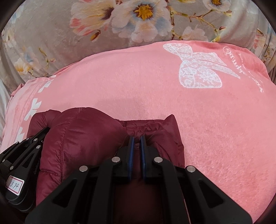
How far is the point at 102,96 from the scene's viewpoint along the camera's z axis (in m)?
0.213

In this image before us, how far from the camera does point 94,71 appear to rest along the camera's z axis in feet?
0.894

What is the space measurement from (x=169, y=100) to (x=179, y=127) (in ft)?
0.181

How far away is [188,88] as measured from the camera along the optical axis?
0.601 feet

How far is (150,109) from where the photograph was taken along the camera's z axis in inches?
6.64

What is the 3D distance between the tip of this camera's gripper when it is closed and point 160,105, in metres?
0.071

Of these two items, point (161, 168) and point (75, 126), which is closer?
point (161, 168)

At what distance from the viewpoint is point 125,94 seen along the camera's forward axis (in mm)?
201

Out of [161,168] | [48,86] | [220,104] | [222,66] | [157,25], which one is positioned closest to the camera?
[161,168]

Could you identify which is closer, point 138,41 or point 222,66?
point 222,66

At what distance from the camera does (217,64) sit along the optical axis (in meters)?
0.237

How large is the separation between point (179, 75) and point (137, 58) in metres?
0.134

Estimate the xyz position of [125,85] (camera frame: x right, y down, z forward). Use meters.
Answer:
(-0.026, -0.055, 0.215)

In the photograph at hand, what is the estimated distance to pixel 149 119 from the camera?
0.513 feet

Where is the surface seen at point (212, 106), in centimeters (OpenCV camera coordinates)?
(12.6, -0.9, 14.8)

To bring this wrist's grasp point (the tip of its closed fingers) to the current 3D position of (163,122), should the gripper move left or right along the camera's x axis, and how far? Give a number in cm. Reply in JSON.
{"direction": "right", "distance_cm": 3.3}

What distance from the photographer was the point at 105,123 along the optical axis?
123mm

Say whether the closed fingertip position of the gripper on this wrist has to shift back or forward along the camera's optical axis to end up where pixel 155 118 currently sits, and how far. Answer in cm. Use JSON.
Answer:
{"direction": "forward", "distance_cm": 2.7}

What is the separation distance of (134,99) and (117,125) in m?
0.071

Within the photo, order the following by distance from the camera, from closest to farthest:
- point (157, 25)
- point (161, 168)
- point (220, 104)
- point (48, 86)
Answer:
point (161, 168) → point (220, 104) → point (157, 25) → point (48, 86)

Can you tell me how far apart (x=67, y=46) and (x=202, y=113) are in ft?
1.640

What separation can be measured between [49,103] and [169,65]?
389 millimetres

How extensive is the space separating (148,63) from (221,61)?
28.0 cm

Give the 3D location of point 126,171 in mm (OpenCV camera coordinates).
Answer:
(-8, 44, 69)

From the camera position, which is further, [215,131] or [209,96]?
[209,96]

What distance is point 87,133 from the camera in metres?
0.102

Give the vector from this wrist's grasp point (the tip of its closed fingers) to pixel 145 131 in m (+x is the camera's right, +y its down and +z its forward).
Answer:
(0.008, -0.012, 0.001)
